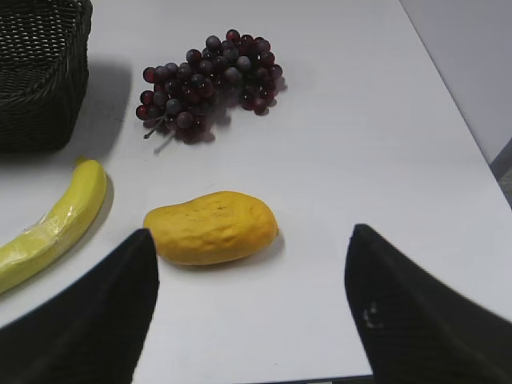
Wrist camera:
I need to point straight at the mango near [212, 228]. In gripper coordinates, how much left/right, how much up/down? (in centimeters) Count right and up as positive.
-3, -10
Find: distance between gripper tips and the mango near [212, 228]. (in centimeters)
20
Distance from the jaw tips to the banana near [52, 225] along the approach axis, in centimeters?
20
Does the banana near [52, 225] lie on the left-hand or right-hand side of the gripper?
left
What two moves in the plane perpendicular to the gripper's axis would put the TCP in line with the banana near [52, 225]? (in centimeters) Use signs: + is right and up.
-17, -11
